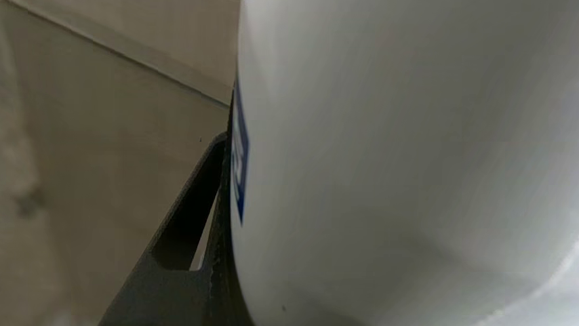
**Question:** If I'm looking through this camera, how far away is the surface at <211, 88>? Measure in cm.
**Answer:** 72.2 centimeters

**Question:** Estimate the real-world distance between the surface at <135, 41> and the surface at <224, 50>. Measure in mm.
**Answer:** 174 millimeters

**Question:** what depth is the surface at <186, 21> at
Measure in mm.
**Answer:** 671 millimeters

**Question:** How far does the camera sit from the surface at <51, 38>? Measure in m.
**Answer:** 0.728 meters

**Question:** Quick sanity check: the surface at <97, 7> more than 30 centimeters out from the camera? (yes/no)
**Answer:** Yes

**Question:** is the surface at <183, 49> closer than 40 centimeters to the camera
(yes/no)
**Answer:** No

